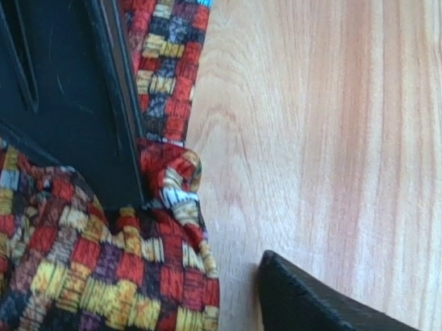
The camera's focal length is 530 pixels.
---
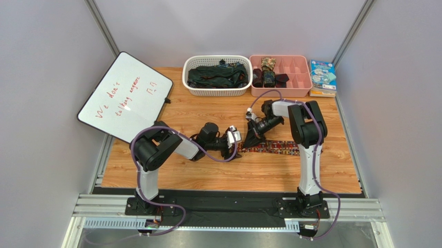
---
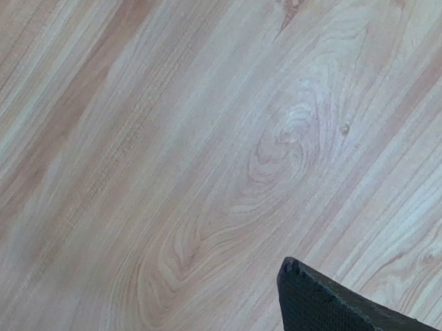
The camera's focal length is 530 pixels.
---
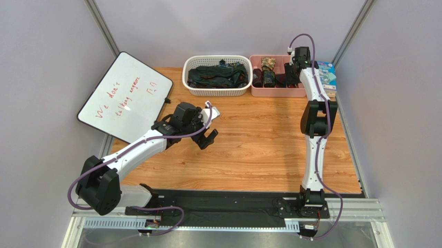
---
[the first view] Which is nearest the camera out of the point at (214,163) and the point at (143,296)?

The point at (143,296) is closer.

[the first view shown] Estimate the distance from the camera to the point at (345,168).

Approximately 173 mm.

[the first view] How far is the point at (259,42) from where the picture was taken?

186 mm or so.

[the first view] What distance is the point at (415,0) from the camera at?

199 mm or so.

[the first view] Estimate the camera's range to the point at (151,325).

About 111 mm.

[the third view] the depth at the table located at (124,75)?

I'd estimate 263 mm.

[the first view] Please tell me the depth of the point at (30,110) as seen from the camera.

Roughly 126 mm from the viewpoint.

